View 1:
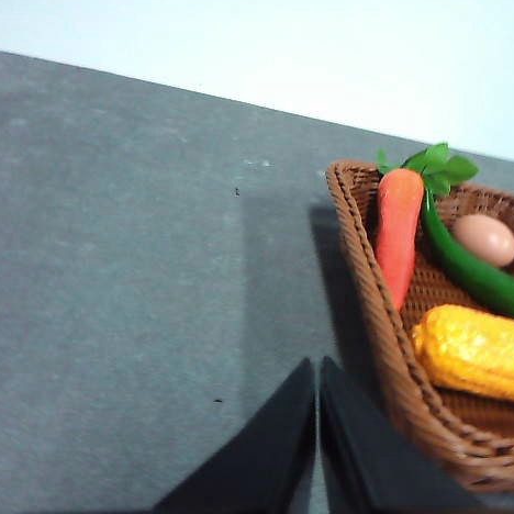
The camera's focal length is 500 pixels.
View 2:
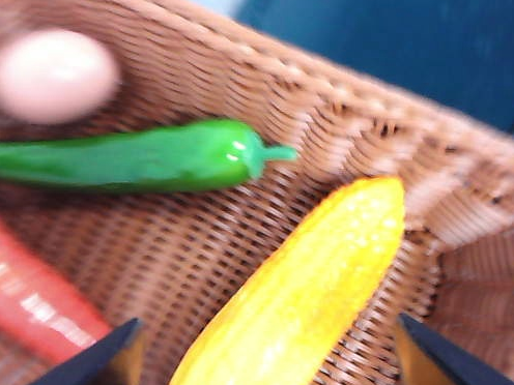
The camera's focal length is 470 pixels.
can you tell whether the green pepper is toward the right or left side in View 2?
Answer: left
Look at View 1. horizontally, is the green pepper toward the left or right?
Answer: right
